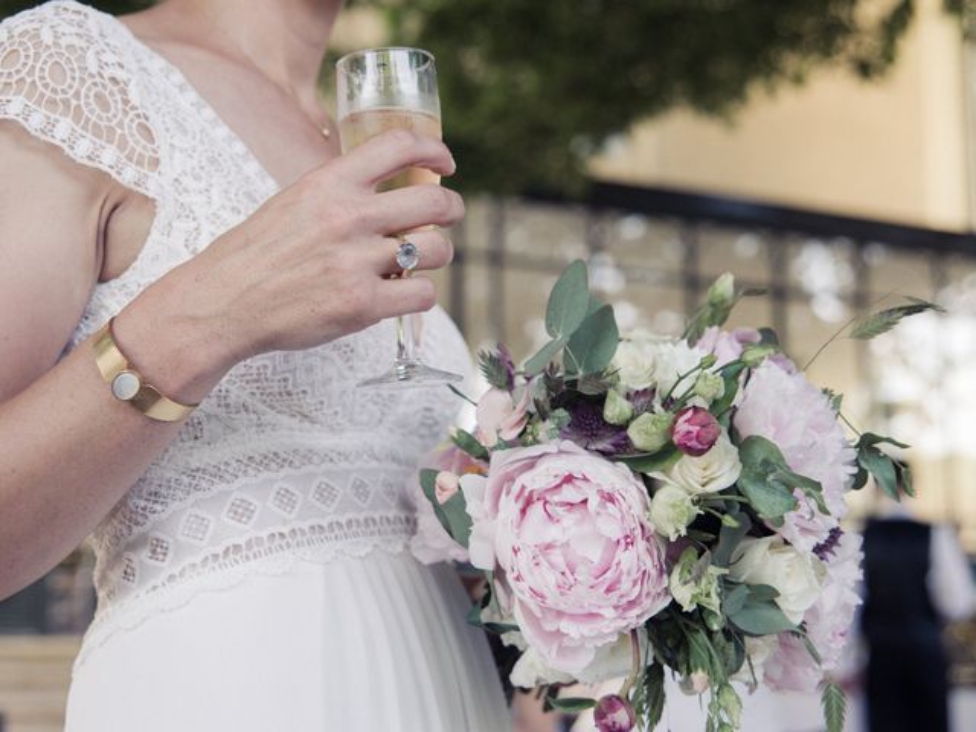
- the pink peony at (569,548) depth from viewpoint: 99.1 centimetres.
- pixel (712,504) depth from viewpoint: 101.2 centimetres.
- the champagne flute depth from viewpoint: 104.4 centimetres.
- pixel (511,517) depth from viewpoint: 100.2 centimetres.
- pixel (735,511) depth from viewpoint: 101.0 centimetres.
